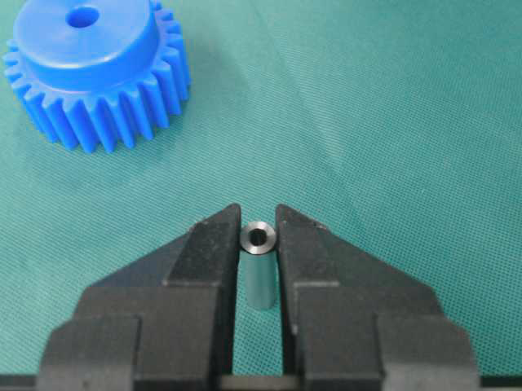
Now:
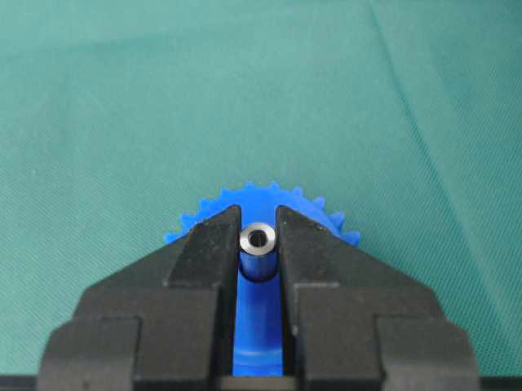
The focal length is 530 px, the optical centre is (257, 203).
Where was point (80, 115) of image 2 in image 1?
out of view
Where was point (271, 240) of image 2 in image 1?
moved
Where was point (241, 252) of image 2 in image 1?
moved
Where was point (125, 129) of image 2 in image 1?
out of view
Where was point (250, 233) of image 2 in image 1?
moved
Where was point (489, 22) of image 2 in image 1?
out of view
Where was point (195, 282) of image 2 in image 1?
on the gripper
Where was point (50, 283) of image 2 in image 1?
out of view
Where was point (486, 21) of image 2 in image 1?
out of view
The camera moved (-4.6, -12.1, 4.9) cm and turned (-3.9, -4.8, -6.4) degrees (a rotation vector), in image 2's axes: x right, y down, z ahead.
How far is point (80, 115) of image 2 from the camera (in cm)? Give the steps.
Same point in image 1: out of view, so can't triangulate
Depth ≈ 26.1 cm
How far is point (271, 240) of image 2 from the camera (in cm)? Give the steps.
Same point in image 1: it moved, so can't triangulate
Depth ≈ 14.6 cm
